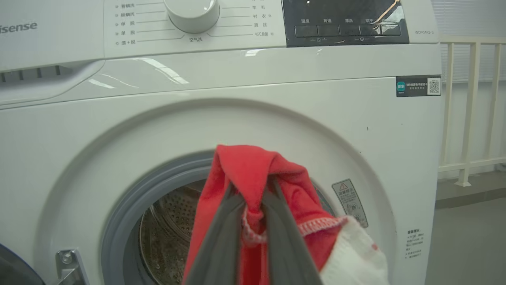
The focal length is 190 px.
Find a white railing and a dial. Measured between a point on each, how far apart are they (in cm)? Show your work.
White railing: at (461, 40), depth ~ 106.8 cm
Dial: at (194, 14), depth ~ 18.7 cm
Difference in the image plane ~ 138.4 cm
Depth difference = 106.8 - 18.7 = 88.1 cm
Total distance = sqrt(difference in the image plane**2 + depth difference**2) = sqrt(138.4**2 + 88.1**2) = 164.1 cm
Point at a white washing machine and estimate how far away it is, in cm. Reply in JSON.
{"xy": [303, 78], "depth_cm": 21.5}
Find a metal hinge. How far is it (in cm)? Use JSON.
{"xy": [69, 261], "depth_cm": 22.4}
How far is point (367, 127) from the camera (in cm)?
22.5
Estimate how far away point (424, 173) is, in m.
0.24
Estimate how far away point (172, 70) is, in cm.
19.7
